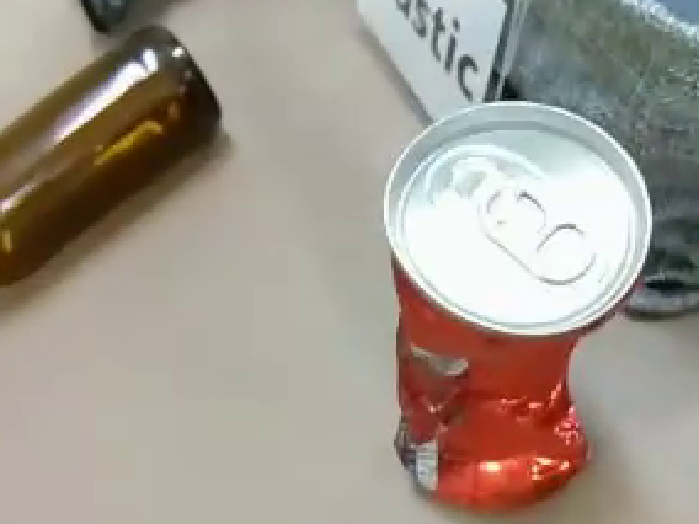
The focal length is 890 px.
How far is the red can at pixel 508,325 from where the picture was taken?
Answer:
15.8 centimetres
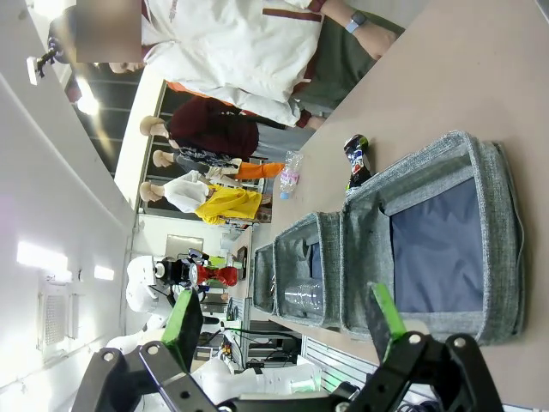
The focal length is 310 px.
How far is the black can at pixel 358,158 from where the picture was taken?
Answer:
57.7 centimetres
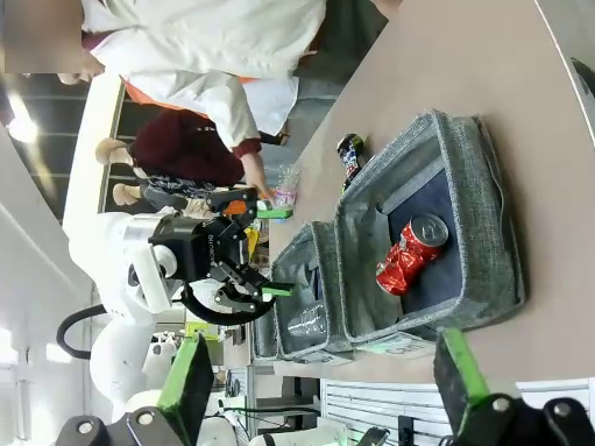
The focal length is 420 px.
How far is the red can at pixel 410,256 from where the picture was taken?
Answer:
52.1 centimetres
